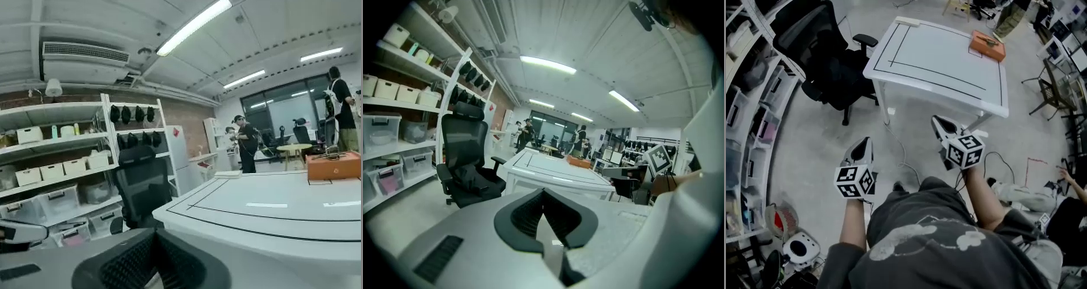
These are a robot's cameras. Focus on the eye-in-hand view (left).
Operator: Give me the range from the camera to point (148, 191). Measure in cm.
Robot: 110 cm.
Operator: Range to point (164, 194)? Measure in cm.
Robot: 113 cm.
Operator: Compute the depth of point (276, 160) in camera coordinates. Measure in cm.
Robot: 424 cm.
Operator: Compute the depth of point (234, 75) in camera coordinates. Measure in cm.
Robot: 380 cm.
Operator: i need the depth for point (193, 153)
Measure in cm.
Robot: 395 cm.
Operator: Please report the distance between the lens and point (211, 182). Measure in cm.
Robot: 78 cm.
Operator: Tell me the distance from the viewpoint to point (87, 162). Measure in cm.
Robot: 136 cm.
